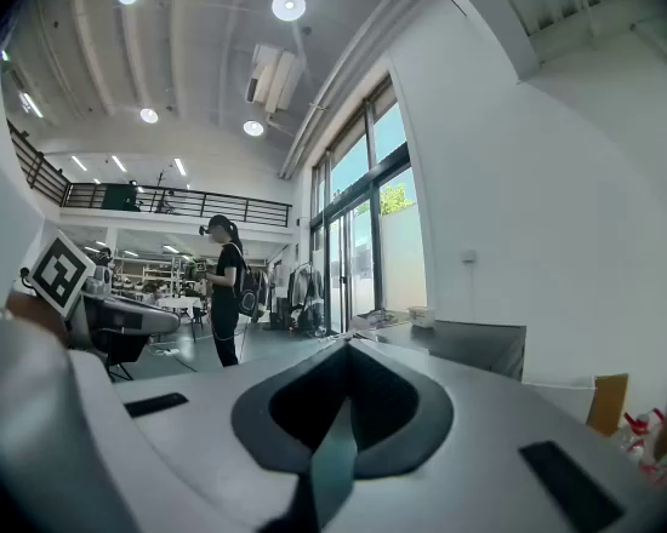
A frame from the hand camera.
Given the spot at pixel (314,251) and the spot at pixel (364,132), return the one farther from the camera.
Looks like the spot at pixel (314,251).
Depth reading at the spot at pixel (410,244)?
The spot at pixel (410,244) sits about 1.94m away.
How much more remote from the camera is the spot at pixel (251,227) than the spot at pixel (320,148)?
Around 1.05m deeper.
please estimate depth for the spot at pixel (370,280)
I'd estimate 2.63m.
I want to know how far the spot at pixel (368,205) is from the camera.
I'd estimate 2.68m.
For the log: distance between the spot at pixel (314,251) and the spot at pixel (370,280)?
Straight line: 2.42m.
